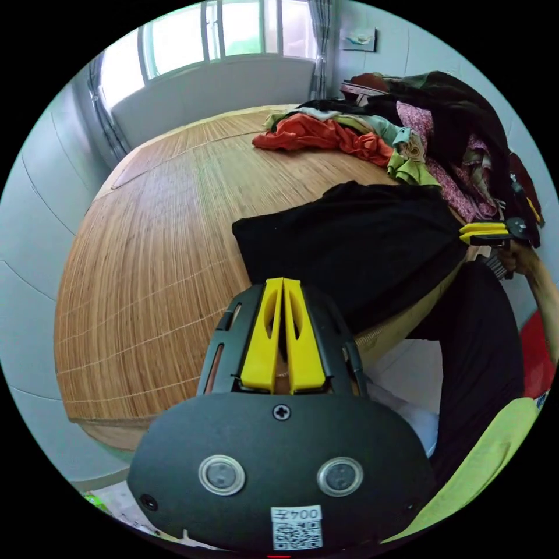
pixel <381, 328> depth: 195 millimetres
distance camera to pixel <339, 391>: 58 millimetres
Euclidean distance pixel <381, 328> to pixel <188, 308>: 269 millimetres
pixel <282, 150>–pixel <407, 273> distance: 494 millimetres
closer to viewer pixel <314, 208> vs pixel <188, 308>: pixel <188, 308>
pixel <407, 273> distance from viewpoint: 211 millimetres
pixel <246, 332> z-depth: 81 millimetres
